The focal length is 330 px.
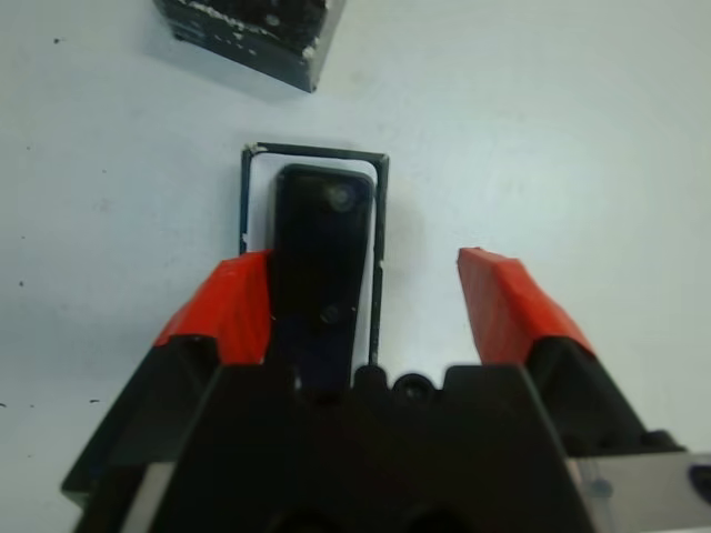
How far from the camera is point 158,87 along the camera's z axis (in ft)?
0.388

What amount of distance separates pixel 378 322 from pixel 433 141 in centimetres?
7.6

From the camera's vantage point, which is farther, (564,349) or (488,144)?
(488,144)

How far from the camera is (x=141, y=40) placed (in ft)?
0.380

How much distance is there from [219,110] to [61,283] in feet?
0.283

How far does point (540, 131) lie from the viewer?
0.138 meters

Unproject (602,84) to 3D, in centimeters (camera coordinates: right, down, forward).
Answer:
(10.1, -8.7, 13.9)

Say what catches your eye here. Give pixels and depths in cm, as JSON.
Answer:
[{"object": "box", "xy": [376, 221], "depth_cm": 11.2}]

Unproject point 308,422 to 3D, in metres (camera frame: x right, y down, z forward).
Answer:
(-0.009, 0.021, 0.050)

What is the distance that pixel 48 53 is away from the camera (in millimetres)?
112

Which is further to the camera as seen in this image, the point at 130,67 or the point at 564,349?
the point at 130,67

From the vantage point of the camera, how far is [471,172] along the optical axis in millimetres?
136

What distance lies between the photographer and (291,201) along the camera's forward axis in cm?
10.8

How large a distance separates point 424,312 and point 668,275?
0.118 metres

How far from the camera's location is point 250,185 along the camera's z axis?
0.106 m

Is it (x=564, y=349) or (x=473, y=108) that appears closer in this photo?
(x=564, y=349)

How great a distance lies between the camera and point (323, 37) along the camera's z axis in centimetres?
10.8

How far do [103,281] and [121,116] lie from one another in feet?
0.198
